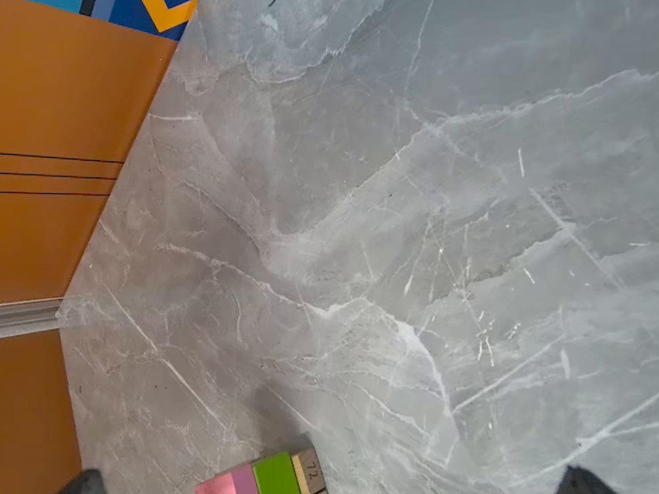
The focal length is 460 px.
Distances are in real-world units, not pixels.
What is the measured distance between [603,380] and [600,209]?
0.07 metres

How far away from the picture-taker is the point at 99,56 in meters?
0.47

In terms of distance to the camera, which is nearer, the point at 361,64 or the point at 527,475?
the point at 527,475

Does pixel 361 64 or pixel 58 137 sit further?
pixel 58 137

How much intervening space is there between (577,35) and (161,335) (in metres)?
0.46

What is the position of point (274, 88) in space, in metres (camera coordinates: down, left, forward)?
(-0.110, 0.040, 0.335)

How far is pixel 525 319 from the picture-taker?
8.18 inches

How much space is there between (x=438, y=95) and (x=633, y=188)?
0.329ft

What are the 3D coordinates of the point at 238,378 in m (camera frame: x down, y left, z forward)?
(0.103, 0.076, 0.391)

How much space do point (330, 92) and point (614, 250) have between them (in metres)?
0.18

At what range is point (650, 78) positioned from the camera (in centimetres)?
16.8

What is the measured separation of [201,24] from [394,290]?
0.980 ft

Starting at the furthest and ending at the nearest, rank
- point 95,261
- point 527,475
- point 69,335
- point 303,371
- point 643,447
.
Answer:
point 69,335 → point 95,261 → point 303,371 → point 527,475 → point 643,447

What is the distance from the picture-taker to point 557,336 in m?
0.20

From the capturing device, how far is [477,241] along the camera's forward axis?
0.22 metres

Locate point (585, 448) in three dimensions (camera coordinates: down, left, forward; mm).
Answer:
(78, -107, 192)

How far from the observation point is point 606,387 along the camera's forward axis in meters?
0.18

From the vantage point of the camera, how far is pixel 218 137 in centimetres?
39.6

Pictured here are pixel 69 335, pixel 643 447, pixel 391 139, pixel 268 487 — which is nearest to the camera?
pixel 643 447

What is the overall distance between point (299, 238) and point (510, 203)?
0.15m

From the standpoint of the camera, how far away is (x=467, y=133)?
223 millimetres

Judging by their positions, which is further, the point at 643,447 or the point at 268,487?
the point at 268,487

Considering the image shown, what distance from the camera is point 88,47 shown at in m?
0.45
